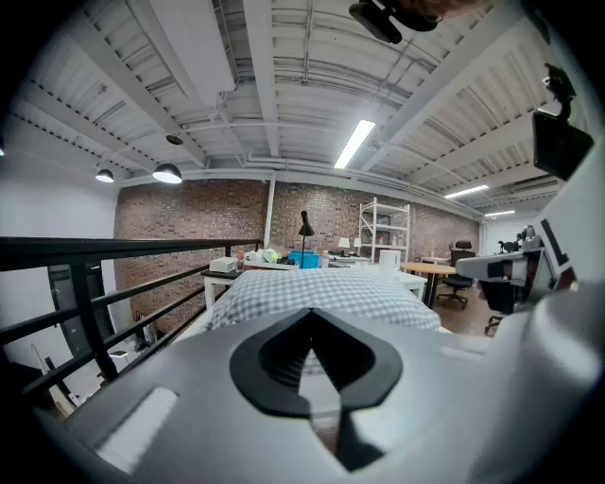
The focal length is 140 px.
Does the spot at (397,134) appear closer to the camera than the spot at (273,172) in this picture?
Yep.
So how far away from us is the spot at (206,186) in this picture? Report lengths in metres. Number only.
3.02
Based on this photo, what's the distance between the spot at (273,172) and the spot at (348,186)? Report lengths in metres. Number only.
1.81
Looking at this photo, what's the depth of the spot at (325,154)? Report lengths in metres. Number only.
2.90
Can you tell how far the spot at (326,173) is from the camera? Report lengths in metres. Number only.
3.23
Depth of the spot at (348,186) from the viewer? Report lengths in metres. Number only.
3.33
